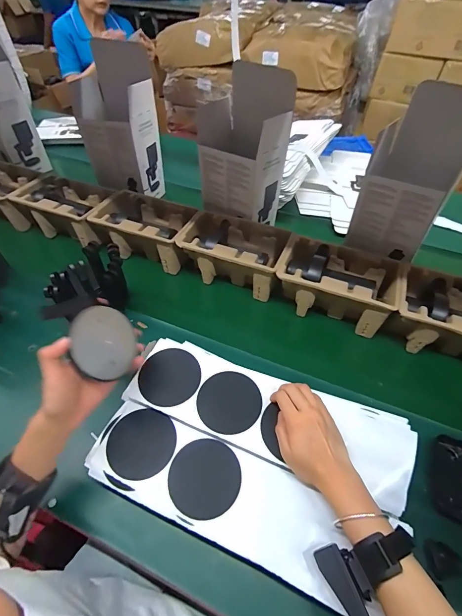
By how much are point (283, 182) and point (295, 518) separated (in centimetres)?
76.7

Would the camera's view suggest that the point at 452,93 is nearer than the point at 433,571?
No

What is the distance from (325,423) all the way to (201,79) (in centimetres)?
203.3

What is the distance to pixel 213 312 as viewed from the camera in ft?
2.345

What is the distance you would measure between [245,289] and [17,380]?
0.481 m

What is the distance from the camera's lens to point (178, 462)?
0.429m

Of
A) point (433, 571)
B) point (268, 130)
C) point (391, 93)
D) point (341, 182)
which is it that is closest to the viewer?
point (433, 571)

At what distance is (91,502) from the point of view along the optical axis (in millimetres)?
449

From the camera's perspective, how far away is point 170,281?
752 mm

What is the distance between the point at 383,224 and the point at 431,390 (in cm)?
34.4

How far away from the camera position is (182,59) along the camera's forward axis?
1769mm

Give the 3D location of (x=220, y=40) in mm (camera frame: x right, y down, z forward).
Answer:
(-54, -1376, 1618)

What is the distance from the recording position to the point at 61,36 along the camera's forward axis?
1519 mm

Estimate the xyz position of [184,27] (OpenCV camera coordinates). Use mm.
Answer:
(-246, -1492, 1671)

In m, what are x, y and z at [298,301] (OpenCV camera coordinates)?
(0.138, -0.014, 0.641)

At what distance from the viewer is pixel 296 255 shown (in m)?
0.662

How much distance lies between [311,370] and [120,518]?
407mm

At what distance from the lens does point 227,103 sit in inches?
27.25

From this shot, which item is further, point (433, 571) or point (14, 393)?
point (14, 393)

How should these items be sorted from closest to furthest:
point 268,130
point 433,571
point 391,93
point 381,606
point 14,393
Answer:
1. point 381,606
2. point 433,571
3. point 14,393
4. point 268,130
5. point 391,93

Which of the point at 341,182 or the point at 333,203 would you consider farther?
the point at 341,182

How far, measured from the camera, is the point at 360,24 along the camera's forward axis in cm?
151.8

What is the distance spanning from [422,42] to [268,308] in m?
1.437
